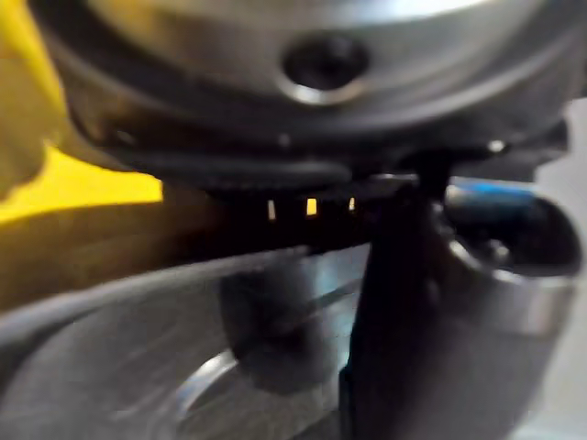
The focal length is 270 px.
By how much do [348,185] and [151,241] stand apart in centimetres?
7.2

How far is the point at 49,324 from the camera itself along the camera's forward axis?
89 mm

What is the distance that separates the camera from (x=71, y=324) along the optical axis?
0.304 feet

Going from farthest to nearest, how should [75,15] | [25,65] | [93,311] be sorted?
[93,311] → [25,65] → [75,15]

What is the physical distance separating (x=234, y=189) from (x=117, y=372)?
3.42 inches

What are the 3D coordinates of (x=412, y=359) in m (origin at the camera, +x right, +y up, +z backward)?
(0.021, -0.024, -0.054)

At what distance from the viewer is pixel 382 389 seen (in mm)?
64

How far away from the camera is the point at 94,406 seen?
0.096 meters

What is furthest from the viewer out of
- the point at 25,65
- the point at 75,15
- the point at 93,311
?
the point at 93,311

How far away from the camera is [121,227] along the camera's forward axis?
91 millimetres

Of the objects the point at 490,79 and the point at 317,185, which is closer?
the point at 490,79

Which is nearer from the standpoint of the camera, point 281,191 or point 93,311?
point 281,191

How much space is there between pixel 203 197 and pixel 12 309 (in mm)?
67

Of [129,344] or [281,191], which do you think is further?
[129,344]

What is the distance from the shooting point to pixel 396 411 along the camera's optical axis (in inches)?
2.42

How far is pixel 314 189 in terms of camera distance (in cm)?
7.0

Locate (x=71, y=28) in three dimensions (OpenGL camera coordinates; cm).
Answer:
(-3.7, 3.3, -4.2)

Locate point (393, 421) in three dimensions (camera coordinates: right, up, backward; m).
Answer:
(0.020, -0.042, -0.063)

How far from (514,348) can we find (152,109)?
0.074 metres

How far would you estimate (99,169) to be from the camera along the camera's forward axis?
8.1cm

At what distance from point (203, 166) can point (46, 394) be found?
92 mm

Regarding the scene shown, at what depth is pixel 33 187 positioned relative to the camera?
0.074 m
